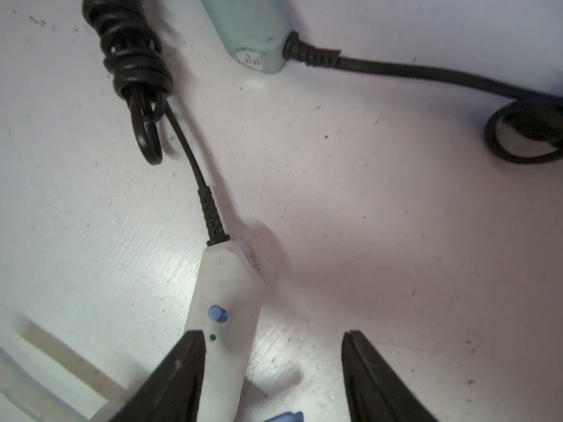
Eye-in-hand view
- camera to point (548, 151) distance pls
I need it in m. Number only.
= 0.129
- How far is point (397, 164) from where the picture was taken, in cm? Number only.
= 13.4
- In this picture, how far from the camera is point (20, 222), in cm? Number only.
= 14.5
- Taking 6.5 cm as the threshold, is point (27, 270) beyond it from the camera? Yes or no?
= Yes
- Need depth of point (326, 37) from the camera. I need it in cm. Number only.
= 13.6
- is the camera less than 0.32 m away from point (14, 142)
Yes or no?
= Yes
